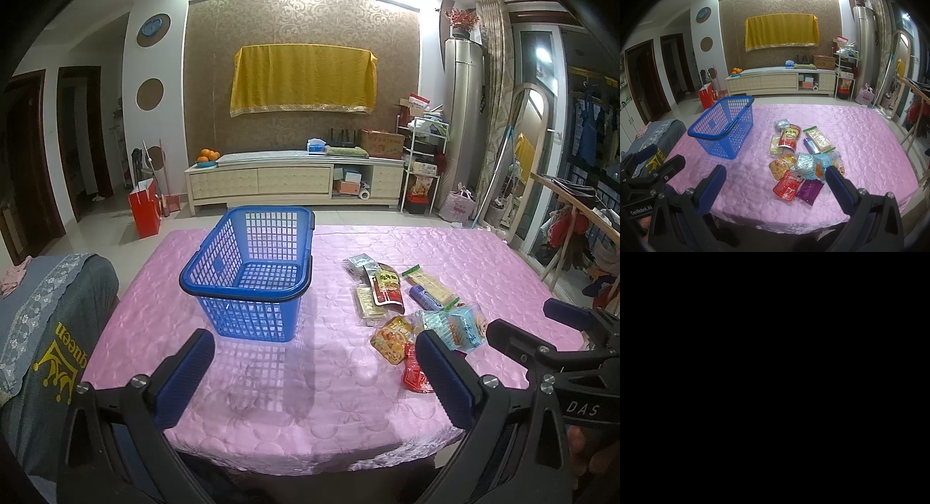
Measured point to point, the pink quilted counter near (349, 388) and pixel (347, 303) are 17.4 cm apart.
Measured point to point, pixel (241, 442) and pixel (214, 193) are 176.3 cm apart.
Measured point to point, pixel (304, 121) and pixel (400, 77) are 96.6 cm apart.
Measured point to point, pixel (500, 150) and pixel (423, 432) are 219.6 cm apart.
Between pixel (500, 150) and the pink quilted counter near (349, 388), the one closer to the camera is the pink quilted counter near (349, 388).
